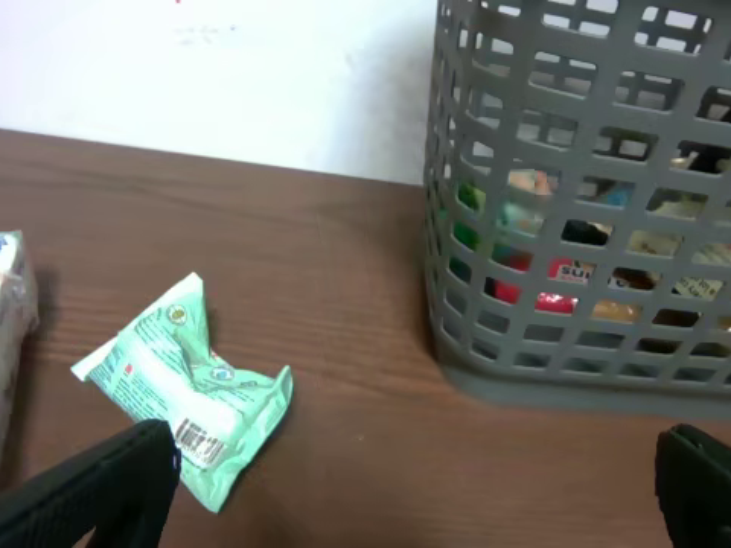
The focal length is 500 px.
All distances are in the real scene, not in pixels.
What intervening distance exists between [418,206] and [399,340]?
24.3cm

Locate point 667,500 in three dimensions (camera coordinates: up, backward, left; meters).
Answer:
(-0.041, -0.084, -0.055)

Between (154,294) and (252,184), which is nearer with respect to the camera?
(154,294)

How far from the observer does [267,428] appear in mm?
274

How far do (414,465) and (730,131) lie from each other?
230 millimetres

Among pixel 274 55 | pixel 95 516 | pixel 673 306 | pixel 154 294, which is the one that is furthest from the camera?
pixel 274 55

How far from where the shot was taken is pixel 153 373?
27.1 centimetres

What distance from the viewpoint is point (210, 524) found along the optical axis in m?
0.25

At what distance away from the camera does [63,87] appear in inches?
23.67

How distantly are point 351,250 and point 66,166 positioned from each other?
1.068 ft

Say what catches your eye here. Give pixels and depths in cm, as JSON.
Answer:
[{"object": "green packet", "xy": [192, 388], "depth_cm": 26.7}, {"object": "container", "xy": [596, 373], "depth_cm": 29.8}]

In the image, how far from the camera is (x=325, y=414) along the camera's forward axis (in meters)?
0.31

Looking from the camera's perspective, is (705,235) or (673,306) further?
(673,306)

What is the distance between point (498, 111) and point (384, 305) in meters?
0.22

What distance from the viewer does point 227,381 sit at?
0.28 meters

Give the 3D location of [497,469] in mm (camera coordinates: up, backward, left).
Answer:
(-116, -285, -78)

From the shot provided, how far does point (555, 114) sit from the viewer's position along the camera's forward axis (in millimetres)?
198

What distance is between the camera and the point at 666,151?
20.0cm
